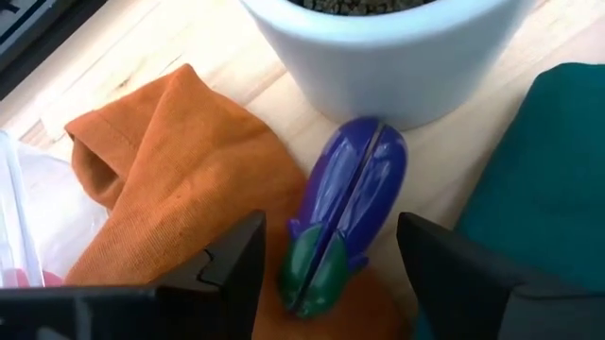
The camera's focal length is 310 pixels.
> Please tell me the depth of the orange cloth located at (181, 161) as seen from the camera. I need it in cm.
Roughly 11.7 centimetres from the viewpoint.
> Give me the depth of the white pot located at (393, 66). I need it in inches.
3.4 inches or so.
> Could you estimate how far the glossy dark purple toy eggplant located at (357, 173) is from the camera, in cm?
Estimated at 10.7 centimetres.
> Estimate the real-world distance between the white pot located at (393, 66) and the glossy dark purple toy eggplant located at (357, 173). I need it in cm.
approx 3.7 centimetres
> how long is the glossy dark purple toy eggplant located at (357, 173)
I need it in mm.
Maybe 73 millimetres.
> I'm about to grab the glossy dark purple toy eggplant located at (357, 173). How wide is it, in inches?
1.1 inches wide.
